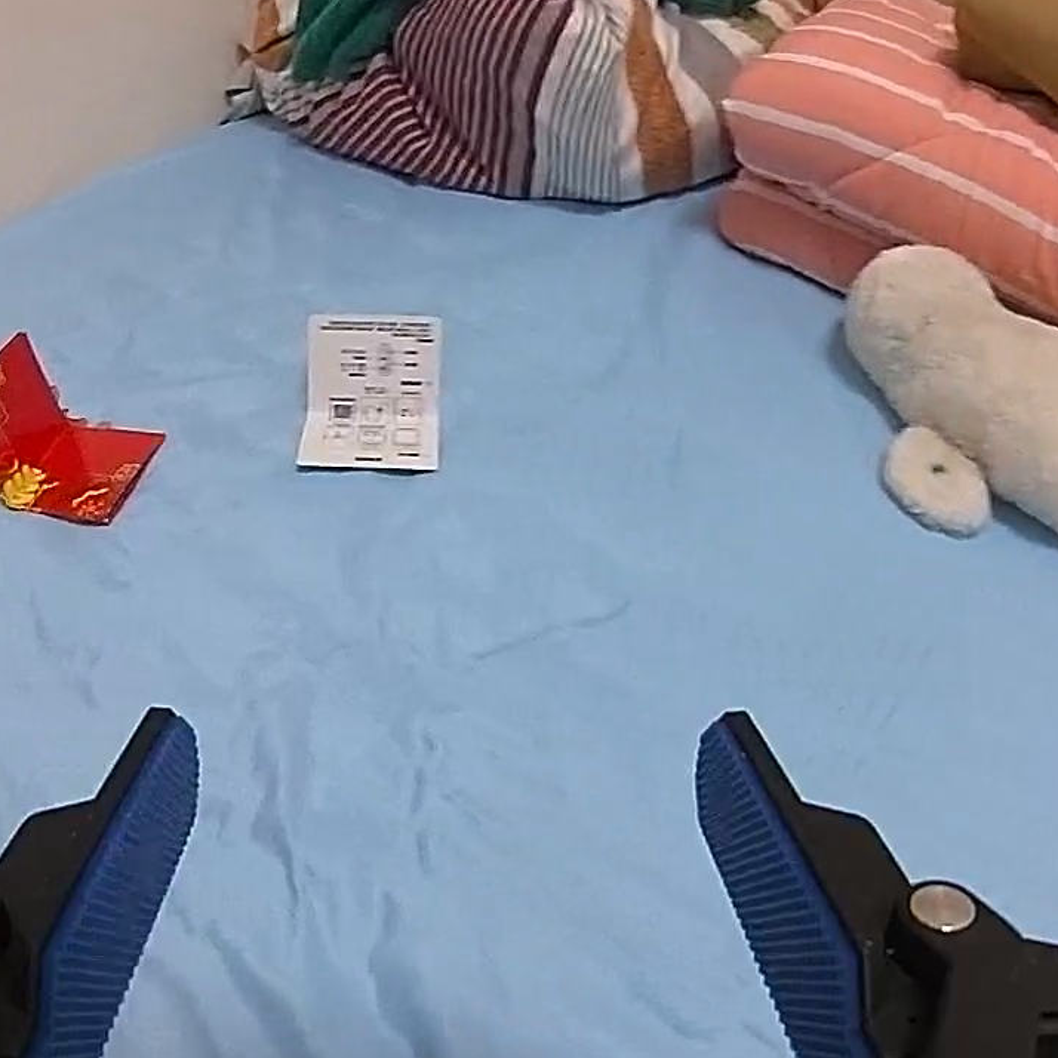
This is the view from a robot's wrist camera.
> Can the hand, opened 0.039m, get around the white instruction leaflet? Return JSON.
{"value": false}
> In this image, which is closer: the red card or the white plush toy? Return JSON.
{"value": "white plush toy"}
